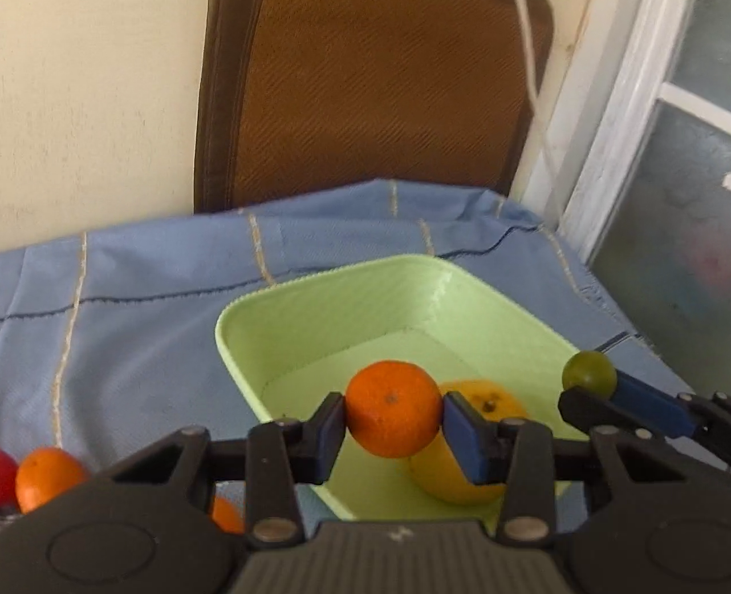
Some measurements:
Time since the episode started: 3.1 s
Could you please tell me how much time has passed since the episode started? 3.1 s
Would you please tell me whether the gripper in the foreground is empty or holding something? Holding something
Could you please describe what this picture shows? A dark gripper holds an orange citrus fruit over a light green tray with a yellow fruit in it, on a blue cloth with a few other fruits around and a brown chair back behind.
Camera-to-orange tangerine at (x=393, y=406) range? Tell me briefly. Looks like 13.2 cm.
